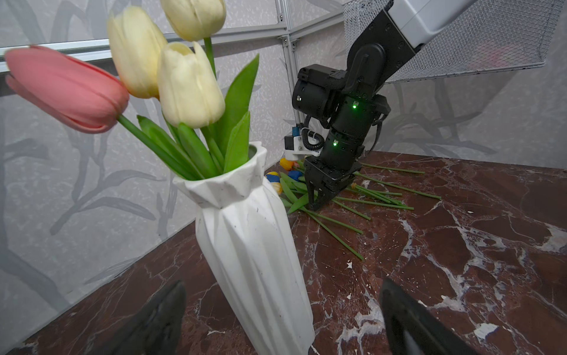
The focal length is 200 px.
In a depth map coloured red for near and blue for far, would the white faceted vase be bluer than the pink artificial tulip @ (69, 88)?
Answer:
yes
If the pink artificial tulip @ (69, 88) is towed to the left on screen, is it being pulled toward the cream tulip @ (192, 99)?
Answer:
no
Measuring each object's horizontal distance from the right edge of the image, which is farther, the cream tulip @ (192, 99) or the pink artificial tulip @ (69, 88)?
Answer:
the pink artificial tulip
